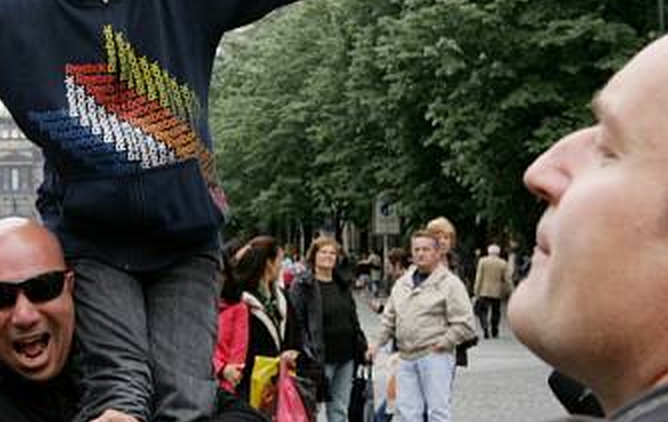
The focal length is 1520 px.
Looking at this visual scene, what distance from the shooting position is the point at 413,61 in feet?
108

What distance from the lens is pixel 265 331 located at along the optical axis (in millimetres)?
9650

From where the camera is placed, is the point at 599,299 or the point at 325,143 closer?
the point at 599,299

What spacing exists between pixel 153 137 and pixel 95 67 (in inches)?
6.9

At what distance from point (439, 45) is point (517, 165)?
3.49m

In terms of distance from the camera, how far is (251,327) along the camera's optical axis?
376 inches

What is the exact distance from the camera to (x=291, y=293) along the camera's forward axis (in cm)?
1193

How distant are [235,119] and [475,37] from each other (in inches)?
1179

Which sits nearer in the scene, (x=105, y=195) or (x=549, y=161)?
(x=549, y=161)

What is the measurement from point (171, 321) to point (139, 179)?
317mm

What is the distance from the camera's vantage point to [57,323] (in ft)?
10.2

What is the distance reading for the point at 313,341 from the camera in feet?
39.4

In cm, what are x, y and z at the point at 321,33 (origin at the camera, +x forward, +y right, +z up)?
(5208, -46, 604)

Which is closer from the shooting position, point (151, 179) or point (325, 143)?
point (151, 179)

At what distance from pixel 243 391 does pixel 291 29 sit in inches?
1920

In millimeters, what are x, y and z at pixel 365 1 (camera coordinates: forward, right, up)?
(42182, 826, 5747)

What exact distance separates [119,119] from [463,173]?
1258 inches

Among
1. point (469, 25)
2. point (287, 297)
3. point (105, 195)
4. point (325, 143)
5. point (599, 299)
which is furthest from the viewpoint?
point (325, 143)

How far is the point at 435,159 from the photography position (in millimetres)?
39541

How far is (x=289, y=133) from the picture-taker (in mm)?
55851

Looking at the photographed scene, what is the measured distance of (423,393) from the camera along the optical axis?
11693 mm

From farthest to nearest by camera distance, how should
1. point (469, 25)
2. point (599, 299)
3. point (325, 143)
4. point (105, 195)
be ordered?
point (325, 143) > point (469, 25) > point (105, 195) > point (599, 299)

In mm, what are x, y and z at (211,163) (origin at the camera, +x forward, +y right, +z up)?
(3138, -253, 99)
